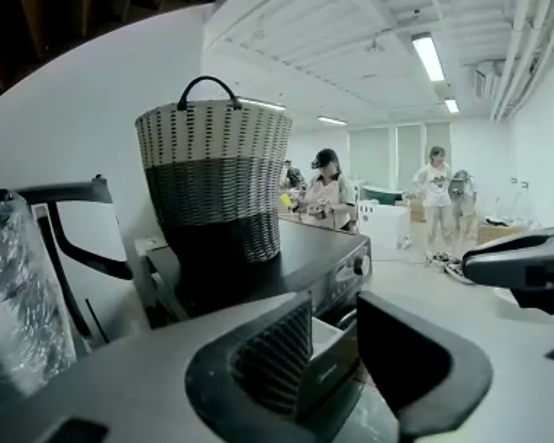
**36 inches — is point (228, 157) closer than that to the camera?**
yes

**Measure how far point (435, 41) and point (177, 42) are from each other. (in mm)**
My estimate is 2586 millimetres.

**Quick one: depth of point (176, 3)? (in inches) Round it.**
It's about 46 inches away.

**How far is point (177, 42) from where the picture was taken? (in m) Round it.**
The depth is 1.34 metres.

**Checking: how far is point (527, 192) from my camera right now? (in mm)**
Close to 1981 millimetres.

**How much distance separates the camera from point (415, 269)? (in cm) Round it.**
Around 257 centimetres.

